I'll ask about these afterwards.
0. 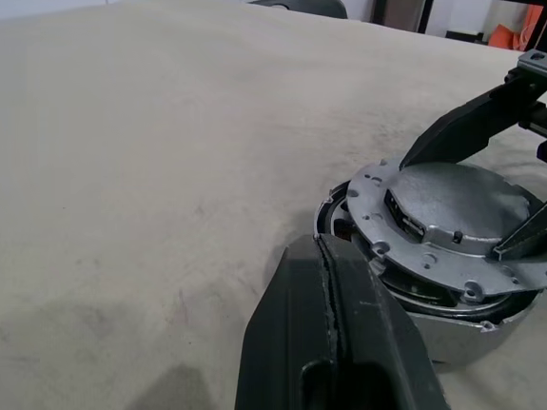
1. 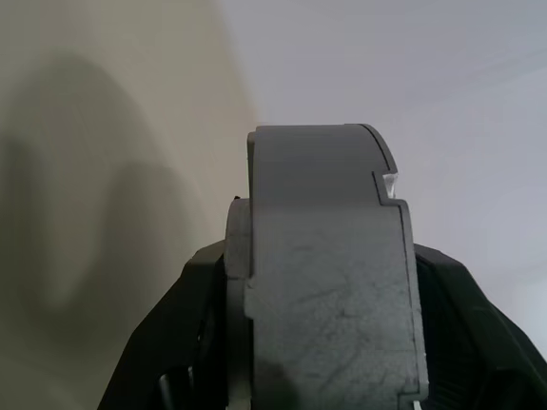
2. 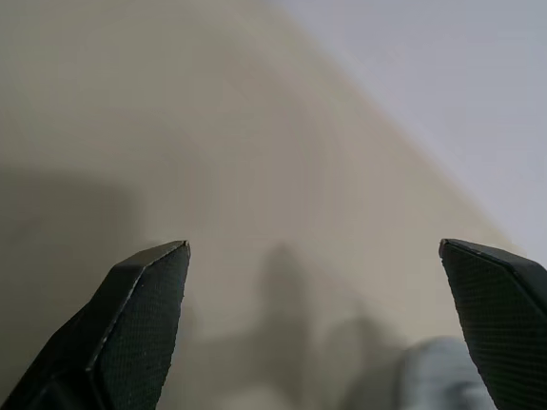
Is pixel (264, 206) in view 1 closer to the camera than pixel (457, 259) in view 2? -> Yes
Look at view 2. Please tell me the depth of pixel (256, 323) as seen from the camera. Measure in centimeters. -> 13.3
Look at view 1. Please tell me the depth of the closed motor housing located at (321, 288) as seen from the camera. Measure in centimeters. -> 6.3
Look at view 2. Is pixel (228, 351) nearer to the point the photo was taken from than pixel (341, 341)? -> Yes
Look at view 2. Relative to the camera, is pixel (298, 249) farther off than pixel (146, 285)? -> Yes
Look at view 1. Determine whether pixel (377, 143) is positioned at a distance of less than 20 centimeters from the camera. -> Yes
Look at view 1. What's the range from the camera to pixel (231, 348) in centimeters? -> 7.0
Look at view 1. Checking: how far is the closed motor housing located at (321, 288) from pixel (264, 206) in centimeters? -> 1.8
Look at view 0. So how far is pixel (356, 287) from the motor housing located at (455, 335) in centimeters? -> 7.5
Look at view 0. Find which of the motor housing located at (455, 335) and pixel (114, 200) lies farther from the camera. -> pixel (114, 200)
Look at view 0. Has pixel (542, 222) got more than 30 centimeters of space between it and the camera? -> No
